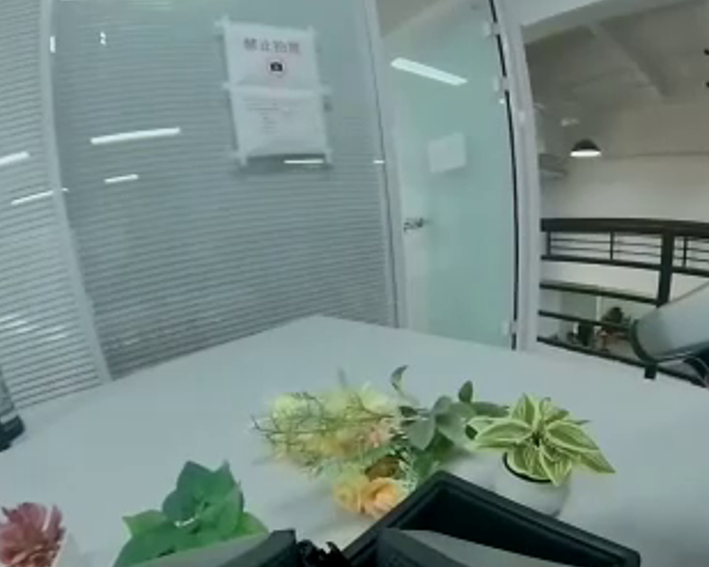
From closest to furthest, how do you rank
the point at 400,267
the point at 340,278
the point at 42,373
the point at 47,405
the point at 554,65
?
the point at 47,405 < the point at 42,373 < the point at 340,278 < the point at 400,267 < the point at 554,65

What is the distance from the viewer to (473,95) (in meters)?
1.885

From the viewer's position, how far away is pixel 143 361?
3.028 feet

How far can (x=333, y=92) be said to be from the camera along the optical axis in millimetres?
1223

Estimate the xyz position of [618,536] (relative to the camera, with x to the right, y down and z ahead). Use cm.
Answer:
(20.3, 17.7, 17.9)

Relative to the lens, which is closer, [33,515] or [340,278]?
[33,515]

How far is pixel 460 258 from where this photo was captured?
212.9 centimetres

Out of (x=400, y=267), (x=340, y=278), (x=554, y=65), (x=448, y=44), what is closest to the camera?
(x=340, y=278)

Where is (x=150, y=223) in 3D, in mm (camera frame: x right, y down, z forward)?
(-585, -192, 931)

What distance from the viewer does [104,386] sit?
61.2 cm

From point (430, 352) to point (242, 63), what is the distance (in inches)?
41.91

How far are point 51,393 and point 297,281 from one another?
85.1 cm

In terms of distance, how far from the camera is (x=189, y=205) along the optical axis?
3.244 feet

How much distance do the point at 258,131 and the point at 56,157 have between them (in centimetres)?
59.6

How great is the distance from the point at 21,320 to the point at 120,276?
0.308 meters

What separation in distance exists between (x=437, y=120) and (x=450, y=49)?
16.42 inches

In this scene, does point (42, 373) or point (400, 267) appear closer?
point (42, 373)

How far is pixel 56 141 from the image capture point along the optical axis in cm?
77.1

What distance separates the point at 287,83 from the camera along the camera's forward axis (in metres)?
1.124

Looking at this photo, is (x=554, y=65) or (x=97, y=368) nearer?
(x=97, y=368)

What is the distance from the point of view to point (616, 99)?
13.881ft

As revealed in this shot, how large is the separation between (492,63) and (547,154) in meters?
3.551

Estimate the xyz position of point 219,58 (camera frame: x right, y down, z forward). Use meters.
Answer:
(-0.411, -0.727, 1.002)
